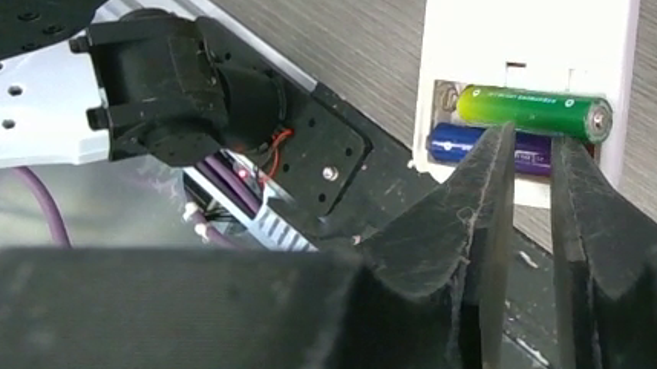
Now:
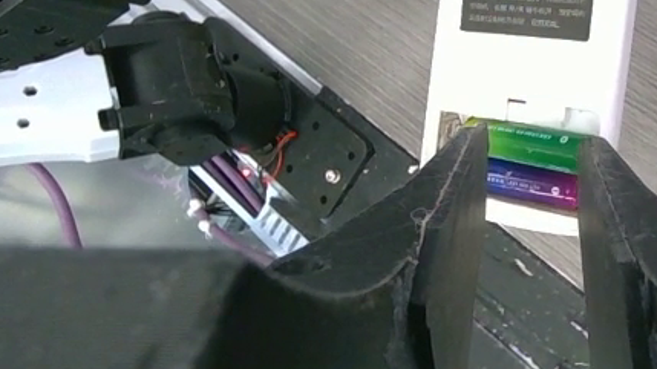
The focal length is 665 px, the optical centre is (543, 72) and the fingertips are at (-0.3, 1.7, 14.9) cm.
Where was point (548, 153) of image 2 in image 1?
[552, 118]
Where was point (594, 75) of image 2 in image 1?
[600, 30]
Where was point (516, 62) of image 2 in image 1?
[515, 21]
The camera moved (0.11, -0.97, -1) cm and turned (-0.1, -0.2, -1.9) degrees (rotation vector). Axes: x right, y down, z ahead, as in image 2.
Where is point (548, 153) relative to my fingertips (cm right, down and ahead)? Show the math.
Same point in image 1: (552, 118)
Lens distortion: small
With the camera's turn undone = (552, 118) rotated by (0.1, 0.2, 1.9) degrees = (553, 117)
Parallax in y = 117 - 153 = -36 px
Pixels from centre = 117 - 72 = 45 px
Depth = (focal length × move down - pixels from centre × move ahead) / parallax = (665 × (-0.97) - 45 × (-1)) / (-36) = (-645.05 - (-45)) / (-36) = -600.05 / (-36) = 16.7 cm
Right of the camera = (x - centre x) × depth / focal length = (548 - 543) × 16.7 / 665 = 0.1 cm
Down from the camera = (y - centre y) × depth / focal length = (153 - 72) × 16.7 / 665 = 2.0 cm
From the fingertips = (right, down, depth) - fingertips = (0.1, 2.0, 16.7) - (-0.3, 1.7, 14.9) = (0.4, 0.3, 1.8) cm
If I closed now, would that point be between the fingertips? maybe
